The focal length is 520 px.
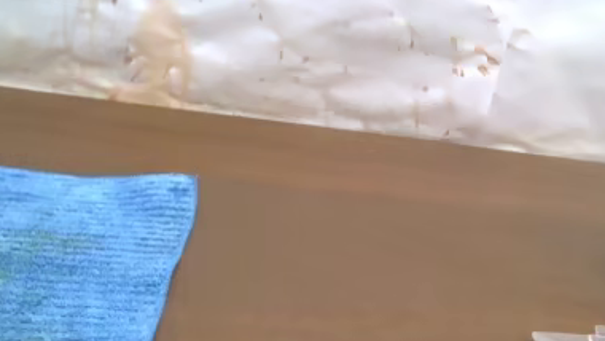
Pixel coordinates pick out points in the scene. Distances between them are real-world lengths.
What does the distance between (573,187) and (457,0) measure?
25.2 centimetres

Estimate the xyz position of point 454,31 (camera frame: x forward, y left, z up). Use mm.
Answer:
(588, -175, 159)

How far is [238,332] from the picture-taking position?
0.326m

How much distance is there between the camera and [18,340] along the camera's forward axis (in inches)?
11.64

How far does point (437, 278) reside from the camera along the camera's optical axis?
0.402 m

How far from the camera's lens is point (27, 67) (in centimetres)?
59.4

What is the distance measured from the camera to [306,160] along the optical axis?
54.5cm

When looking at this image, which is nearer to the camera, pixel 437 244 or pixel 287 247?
pixel 287 247

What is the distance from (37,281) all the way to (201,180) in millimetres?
173

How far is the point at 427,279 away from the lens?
1.307 feet

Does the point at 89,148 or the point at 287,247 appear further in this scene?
the point at 89,148

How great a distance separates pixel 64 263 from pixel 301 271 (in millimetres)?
165

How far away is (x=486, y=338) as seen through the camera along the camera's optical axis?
0.351 m

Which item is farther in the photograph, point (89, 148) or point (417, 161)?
point (417, 161)

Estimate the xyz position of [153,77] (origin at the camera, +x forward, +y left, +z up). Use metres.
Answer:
(0.603, 0.170, 0.106)

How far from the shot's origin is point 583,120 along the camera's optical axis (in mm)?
641

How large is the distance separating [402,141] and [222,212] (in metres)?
0.273

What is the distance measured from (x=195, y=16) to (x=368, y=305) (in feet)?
1.229

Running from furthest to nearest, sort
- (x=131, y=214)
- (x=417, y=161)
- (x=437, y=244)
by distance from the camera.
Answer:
(x=417, y=161)
(x=437, y=244)
(x=131, y=214)

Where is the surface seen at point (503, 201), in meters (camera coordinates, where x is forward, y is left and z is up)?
(0.529, -0.211, -0.033)

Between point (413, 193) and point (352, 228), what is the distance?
100mm

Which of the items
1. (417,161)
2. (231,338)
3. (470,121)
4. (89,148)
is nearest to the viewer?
(231,338)

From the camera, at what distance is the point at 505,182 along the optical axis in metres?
0.567
